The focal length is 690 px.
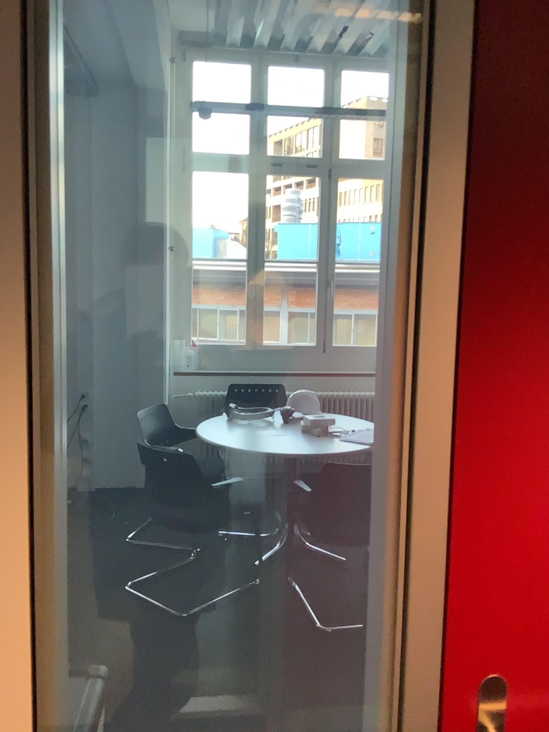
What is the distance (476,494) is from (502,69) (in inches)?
21.5

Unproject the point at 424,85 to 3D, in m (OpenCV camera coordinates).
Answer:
(0.19, -0.35, 0.84)

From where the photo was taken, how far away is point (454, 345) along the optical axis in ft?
2.92

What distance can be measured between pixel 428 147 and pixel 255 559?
11.5 ft

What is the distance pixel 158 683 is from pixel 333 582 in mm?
1194

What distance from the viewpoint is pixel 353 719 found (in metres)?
2.62

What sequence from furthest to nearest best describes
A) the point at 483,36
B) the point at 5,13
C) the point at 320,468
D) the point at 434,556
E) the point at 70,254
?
the point at 320,468 > the point at 70,254 > the point at 434,556 > the point at 483,36 > the point at 5,13

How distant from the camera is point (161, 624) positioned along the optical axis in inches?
130

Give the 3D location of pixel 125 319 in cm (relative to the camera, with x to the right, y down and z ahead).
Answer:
(-39, -12, 181)

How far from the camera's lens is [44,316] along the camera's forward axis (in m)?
0.83

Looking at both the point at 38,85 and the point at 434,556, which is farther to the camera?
the point at 434,556

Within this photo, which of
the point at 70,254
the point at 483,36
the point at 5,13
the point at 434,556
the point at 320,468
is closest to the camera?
the point at 5,13

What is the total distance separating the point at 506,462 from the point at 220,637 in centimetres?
262

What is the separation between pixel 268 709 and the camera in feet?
8.86

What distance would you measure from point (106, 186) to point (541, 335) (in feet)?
5.66

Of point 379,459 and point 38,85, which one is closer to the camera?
point 38,85

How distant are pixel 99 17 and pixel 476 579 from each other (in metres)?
3.43

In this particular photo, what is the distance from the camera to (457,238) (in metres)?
0.87

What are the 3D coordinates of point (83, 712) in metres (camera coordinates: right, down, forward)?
(-0.72, 1.30, 2.64)

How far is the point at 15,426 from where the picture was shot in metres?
0.83

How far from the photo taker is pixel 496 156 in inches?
33.9

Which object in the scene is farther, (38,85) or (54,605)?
(54,605)

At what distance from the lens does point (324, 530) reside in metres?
3.56
